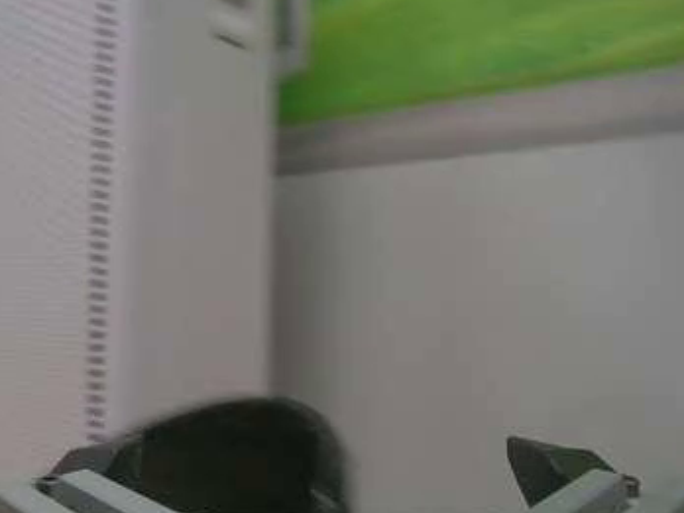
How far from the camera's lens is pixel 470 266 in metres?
1.130

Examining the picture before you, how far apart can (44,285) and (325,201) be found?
0.523 meters

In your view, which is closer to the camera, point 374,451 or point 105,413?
point 105,413

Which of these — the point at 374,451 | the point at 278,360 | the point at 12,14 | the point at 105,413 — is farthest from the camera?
the point at 278,360

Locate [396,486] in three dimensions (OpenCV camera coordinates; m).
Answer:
(0.081, 0.353, 1.177)

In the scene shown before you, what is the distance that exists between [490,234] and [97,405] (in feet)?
1.949

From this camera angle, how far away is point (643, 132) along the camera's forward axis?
1014 mm

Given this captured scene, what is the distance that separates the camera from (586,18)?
106.1cm

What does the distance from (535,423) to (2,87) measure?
82.8 centimetres

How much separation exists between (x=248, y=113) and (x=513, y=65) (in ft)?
1.262

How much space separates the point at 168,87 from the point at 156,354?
0.311 m

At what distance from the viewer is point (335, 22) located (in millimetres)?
1278

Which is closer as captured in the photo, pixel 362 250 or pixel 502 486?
pixel 502 486

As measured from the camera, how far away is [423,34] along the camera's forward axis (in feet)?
3.909

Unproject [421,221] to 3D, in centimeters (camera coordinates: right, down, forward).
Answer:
(11.8, -5.2, 117.7)

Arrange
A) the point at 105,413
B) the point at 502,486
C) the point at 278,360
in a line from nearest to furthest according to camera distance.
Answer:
1. the point at 105,413
2. the point at 502,486
3. the point at 278,360

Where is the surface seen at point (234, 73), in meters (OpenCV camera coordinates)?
(-0.140, -0.237, 0.999)

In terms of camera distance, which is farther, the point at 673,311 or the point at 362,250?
the point at 362,250

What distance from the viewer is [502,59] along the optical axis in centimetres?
112.1

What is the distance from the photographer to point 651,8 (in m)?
1.018

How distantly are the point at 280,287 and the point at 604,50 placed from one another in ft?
2.029

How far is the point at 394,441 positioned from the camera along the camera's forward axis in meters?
1.183

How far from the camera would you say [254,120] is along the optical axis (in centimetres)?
103.6
